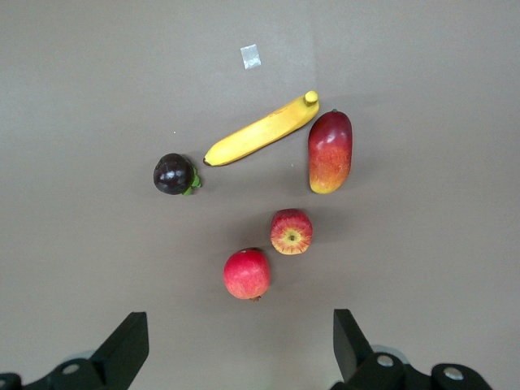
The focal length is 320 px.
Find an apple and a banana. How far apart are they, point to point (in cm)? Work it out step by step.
Apple: pixel (292, 231), depth ≈ 46.3 cm
Banana: pixel (260, 131), depth ≈ 45.2 cm
Difference across the image ≈ 15.3 cm
Depth difference = 46.3 - 45.2 = 1.1 cm
Straight-line distance = √(difference across the image² + depth difference²) = √(15.3² + 1.1²) = 15.3 cm
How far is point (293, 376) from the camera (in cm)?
61.9
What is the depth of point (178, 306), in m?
0.585
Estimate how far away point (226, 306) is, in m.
0.580
